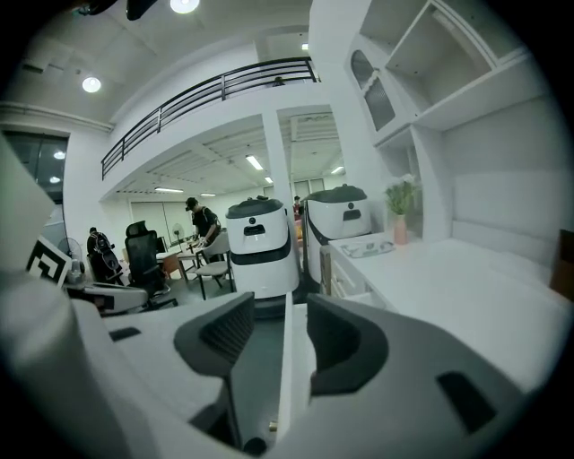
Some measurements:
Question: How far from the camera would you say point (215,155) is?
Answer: 9.0 ft.

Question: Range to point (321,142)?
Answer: 10.3 ft.

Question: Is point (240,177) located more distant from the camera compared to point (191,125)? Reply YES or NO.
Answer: YES.

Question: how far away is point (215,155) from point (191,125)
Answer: 3.8 ft.

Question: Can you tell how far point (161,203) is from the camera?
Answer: 13.4 ft.

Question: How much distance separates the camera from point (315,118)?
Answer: 7.1 ft.

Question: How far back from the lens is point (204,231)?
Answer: 7.6 ft.

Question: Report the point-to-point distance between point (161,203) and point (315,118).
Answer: 18.4 ft.

